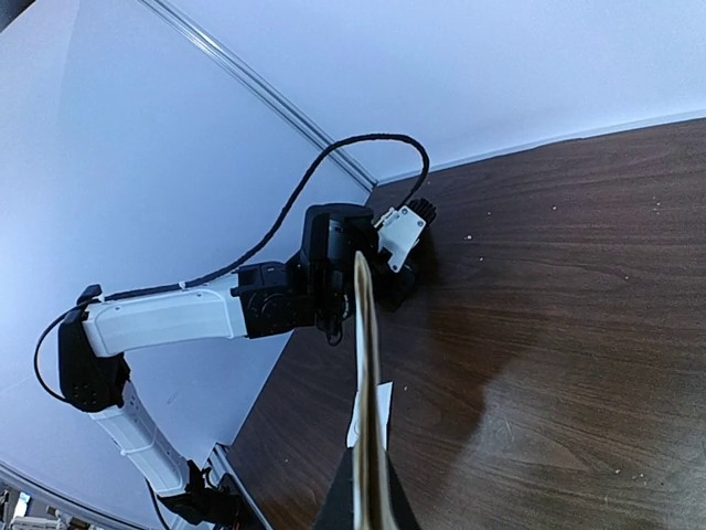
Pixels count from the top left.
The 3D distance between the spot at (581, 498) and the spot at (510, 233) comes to 13.6 inches.
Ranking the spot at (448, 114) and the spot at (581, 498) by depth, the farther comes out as the spot at (448, 114).
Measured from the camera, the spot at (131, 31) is 23.9 inches away.
